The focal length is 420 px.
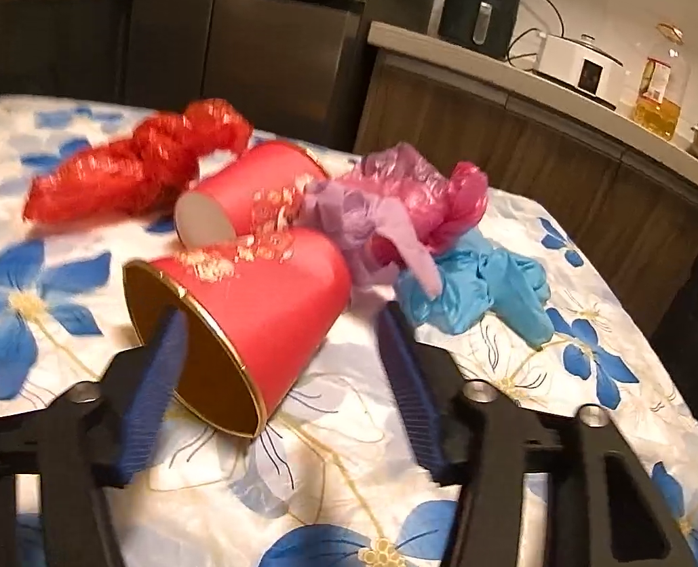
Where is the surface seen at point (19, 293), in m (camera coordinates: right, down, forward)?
(-0.163, 0.013, 0.160)

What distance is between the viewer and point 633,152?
71.7 centimetres

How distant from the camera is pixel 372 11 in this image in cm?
77.3

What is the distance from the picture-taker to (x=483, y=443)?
0.224ft

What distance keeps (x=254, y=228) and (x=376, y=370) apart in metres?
0.097

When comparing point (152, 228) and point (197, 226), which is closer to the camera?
point (197, 226)

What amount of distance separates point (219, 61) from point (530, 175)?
0.775 metres

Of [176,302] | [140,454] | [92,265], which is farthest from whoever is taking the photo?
[92,265]

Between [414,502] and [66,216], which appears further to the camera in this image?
[66,216]

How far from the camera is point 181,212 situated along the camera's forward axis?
0.217 m

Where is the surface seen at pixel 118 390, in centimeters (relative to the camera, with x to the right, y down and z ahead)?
(-4.7, 2.4, 7.5)

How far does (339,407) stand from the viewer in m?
0.184

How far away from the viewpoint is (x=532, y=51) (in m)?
1.057

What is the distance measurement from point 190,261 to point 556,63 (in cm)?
112.2

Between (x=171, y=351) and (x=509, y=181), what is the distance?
2.946 ft

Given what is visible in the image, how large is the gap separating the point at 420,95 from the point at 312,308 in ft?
2.692

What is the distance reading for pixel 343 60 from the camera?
0.770 metres

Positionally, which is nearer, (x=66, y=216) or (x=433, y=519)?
(x=433, y=519)

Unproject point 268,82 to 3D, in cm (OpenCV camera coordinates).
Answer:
(-17.2, -44.7, 83.4)

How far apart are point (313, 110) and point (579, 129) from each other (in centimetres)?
59.4

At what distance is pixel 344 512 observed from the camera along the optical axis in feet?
0.477

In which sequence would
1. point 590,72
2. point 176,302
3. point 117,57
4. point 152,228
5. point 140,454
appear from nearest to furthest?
point 140,454, point 176,302, point 152,228, point 590,72, point 117,57

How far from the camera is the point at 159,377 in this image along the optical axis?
3.50 inches
